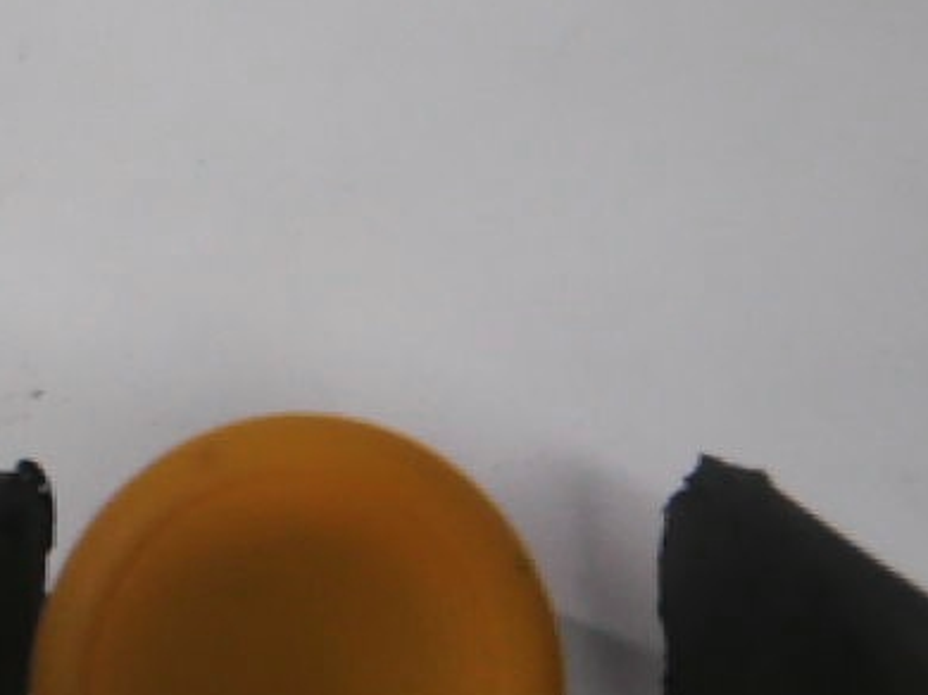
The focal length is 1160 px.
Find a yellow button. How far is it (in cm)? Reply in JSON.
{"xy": [301, 662], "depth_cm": 8.3}
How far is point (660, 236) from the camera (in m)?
0.171
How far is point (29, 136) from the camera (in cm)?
17.7
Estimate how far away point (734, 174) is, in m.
0.173
